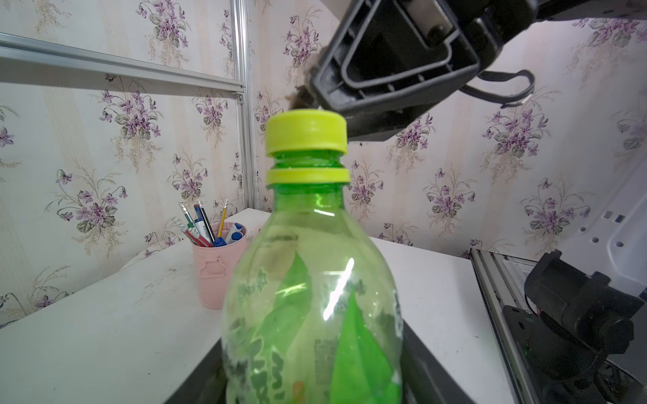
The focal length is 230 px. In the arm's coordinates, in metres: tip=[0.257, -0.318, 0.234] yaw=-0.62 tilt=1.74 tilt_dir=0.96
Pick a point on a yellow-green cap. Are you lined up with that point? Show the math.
Yellow-green cap: at (306, 131)
Where the gripper would land if it went straight down: (319, 327)
Gap right in the image: about -0.007 m
Gap up in the image: about -0.001 m
Image right, in the arm's axes = (cos(yaw), sin(yaw)) = (cos(-0.62), sin(-0.62)) = (0.814, -0.581)
Image up, in the arm's axes = (-sin(yaw), cos(yaw)) = (0.581, 0.814)
Move = gap right * image right + gap up * image up = -0.007 * (0.814, -0.581) + (-0.001) * (0.581, 0.814) = (-0.006, 0.003) m
New position = tip + move = (0.257, -0.318) + (-0.006, 0.003) = (0.251, -0.315) m
Length of the move = sqrt((-0.006)^2 + 0.003^2) = 0.007 m
Lined up (within 0.02 m)? 0.007 < 0.02, so yes
